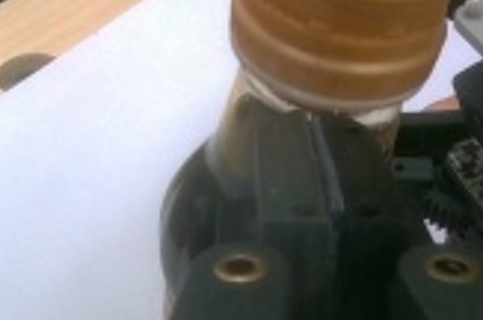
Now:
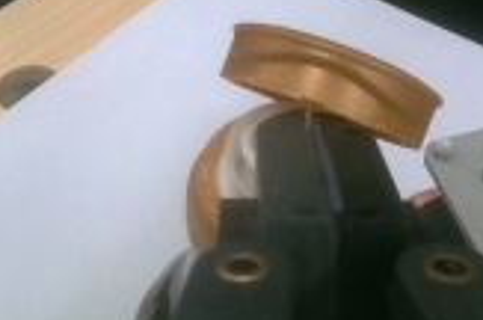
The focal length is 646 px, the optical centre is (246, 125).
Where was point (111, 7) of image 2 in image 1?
[110, 2]
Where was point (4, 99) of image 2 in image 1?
[4, 82]
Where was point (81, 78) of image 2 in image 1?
[82, 62]
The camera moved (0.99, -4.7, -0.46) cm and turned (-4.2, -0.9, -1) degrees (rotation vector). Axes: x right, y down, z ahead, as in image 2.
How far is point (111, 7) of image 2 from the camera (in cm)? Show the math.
Same point in image 1: (110, 2)
Lens distortion: small
With the camera's turn undone = (110, 2) rotated by (4.2, 0.9, 1) degrees = (121, -50)
Disparity in y = -50 - 7 = -57 px
Pixels from centre = -50 - 125 = -175 px
Depth = (focal length · move down - pixels from centre · move ahead) / disparity = (646 · (-4.7) - (-175) · (-0.46)) / (-57) = (-3036.2 - 80.5) / (-57) = -3116.7 / (-57) = 54.7 cm
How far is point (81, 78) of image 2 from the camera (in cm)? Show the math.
Same point in image 1: (82, 62)
Lens distortion: small
With the camera's turn undone = (82, 62) rotated by (4.2, 0.9, 1) degrees = (93, 11)
Disparity in y = 11 - 78 = -67 px
Pixels from centre = 11 - 125 = -114 px
Depth = (focal length · move down - pixels from centre · move ahead) / disparity = (646 · (-4.7) - (-114) · (-0.46)) / (-67) = (-3036.2 - 52.44) / (-67) = -3088.64 / (-67) = 46.1 cm
